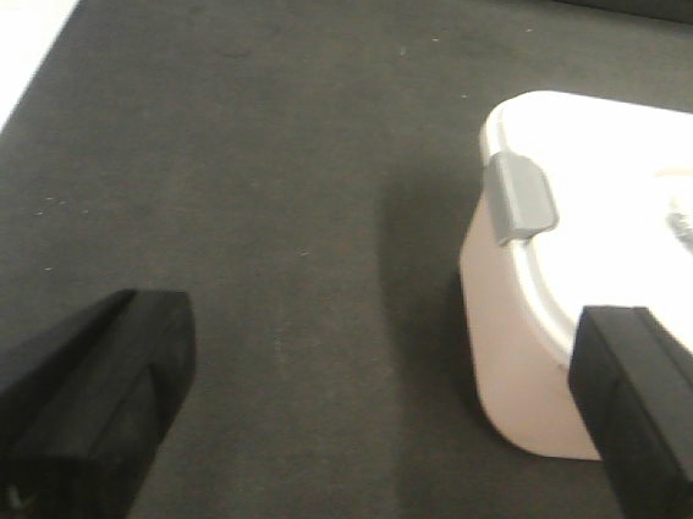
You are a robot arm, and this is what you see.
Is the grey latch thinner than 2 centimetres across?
no

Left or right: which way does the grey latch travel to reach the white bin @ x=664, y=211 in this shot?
right

